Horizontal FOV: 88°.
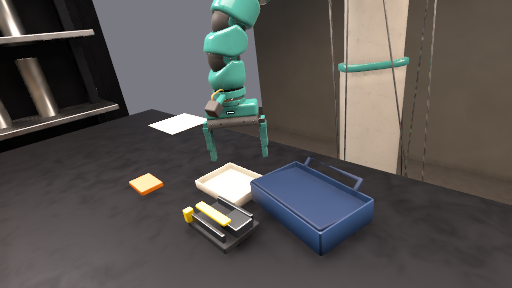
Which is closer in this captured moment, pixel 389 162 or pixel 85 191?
pixel 85 191

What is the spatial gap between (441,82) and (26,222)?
244.7cm

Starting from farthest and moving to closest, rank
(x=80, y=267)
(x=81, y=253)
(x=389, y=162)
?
(x=389, y=162) → (x=81, y=253) → (x=80, y=267)

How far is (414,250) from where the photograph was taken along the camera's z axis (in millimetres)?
436

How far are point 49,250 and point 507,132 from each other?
2510mm

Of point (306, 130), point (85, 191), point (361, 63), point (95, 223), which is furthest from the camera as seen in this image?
point (306, 130)

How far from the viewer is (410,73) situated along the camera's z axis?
2111 mm

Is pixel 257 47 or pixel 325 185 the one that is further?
pixel 257 47

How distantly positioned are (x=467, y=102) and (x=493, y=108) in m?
0.150

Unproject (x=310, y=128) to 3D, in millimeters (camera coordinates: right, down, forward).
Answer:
(622, -177, 3036)

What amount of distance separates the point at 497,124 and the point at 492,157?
9.93 inches

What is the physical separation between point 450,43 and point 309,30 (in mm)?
1190

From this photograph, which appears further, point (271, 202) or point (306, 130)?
point (306, 130)

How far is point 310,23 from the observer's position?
8.429ft

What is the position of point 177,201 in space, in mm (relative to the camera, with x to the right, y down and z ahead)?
(-192, 141, 651)

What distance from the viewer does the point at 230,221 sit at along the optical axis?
0.481 metres

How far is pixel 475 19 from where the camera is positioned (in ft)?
5.676

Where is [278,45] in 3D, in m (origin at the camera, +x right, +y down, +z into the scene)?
(0.248, -1.087, 2.936)

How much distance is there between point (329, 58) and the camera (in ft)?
8.396

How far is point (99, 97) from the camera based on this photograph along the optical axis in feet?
5.433

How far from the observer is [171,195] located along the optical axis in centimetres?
68.0

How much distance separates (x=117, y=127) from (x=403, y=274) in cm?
131.9

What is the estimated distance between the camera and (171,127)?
119.9 cm
